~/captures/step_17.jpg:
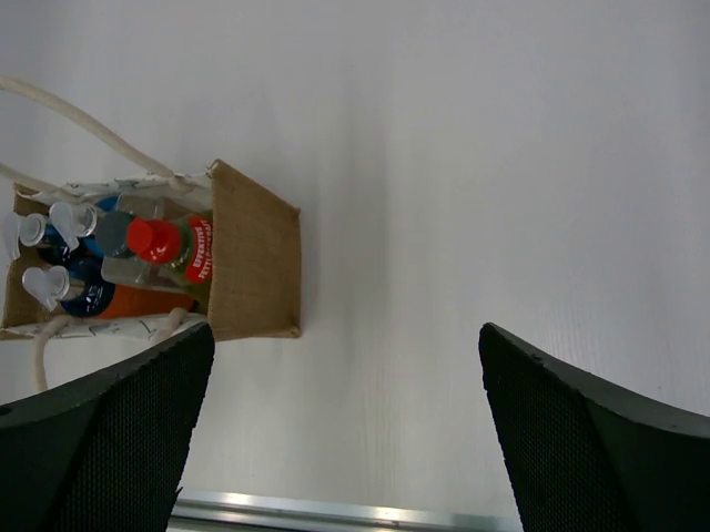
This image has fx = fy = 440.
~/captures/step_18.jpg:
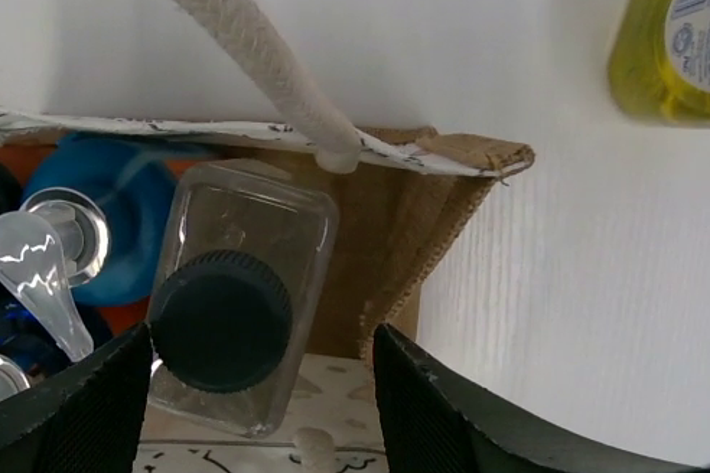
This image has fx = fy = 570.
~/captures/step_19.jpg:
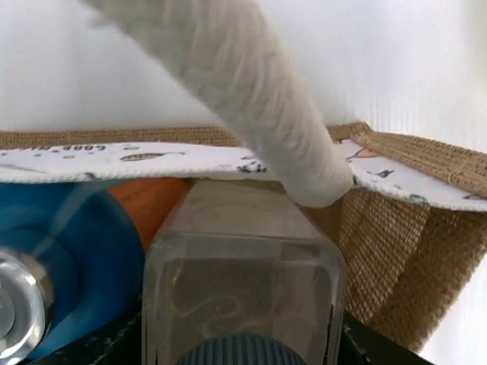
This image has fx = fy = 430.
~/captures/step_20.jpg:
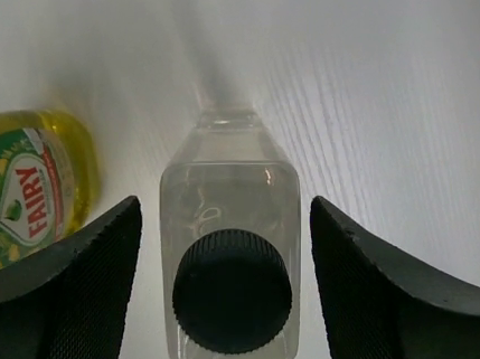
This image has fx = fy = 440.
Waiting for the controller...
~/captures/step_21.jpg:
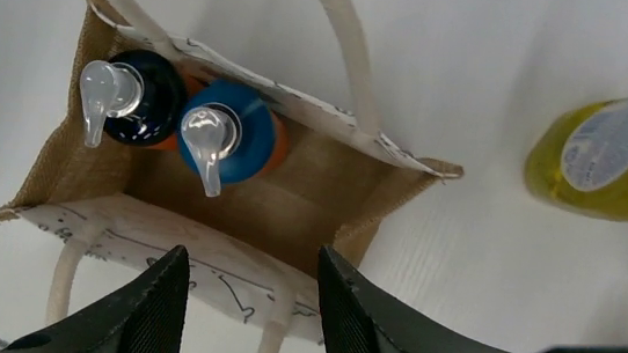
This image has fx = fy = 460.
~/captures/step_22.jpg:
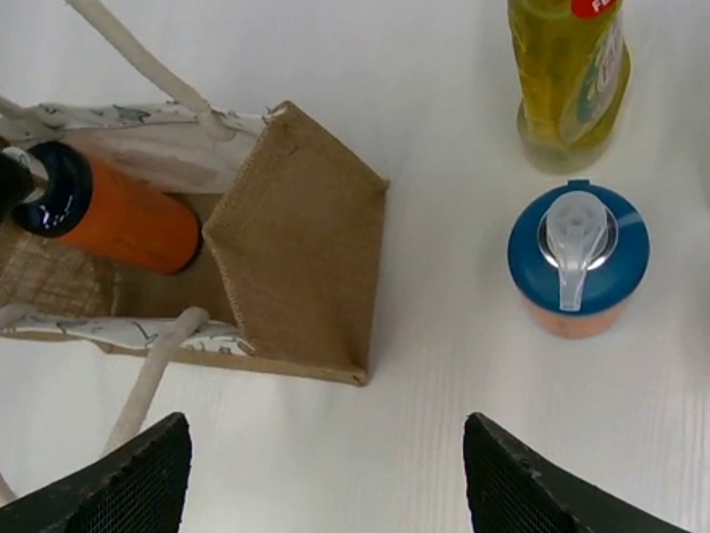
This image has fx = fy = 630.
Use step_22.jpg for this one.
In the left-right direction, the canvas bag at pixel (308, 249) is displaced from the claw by 1.4 cm left.
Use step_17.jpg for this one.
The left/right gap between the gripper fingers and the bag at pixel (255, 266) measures 8.4 cm left.
